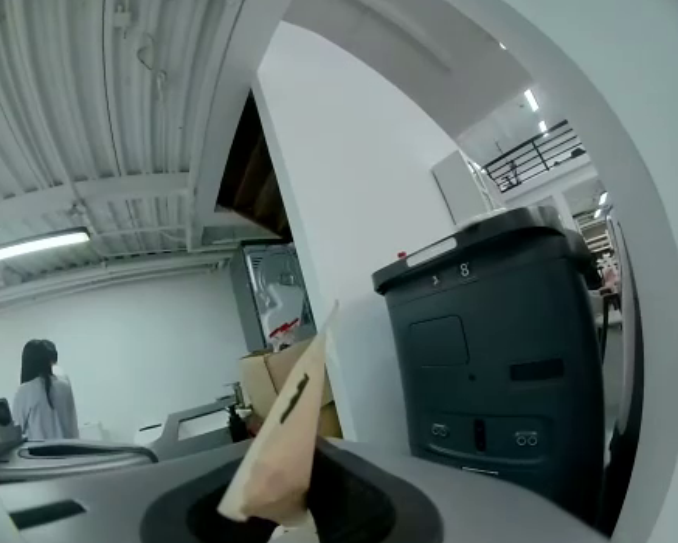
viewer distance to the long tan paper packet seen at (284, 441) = 0.06 m.
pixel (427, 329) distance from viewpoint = 0.60 m.
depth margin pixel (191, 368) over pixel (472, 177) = 0.89 m.
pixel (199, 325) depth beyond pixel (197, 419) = 1.74 m.
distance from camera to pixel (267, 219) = 2.49 m.
